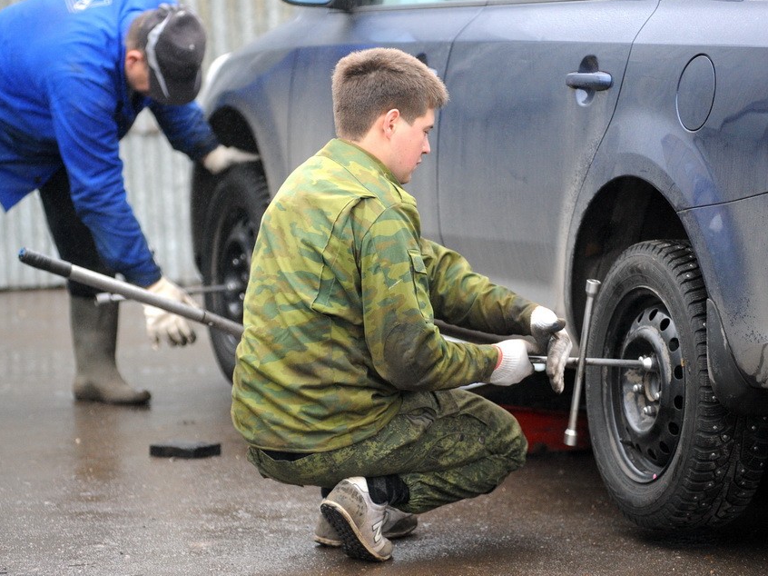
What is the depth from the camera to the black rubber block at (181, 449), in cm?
769.4
